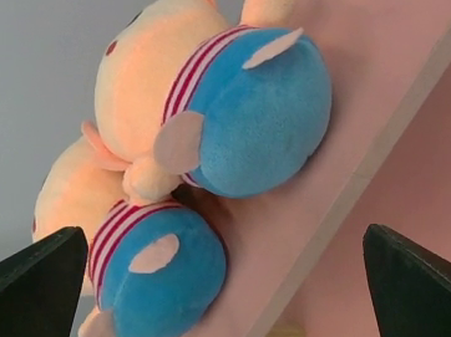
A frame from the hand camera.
Prompt: Which way is the peach-headed stuffed toy @ (208, 105) from the fingertips, left or right, and how far?
Response: left 0.007m

Prompt: Suppose you drive the end effector forward by 0.04m. Would you still come up short of the peach-headed stuffed toy @ (208, 105)? (Y/N)
Response: Y

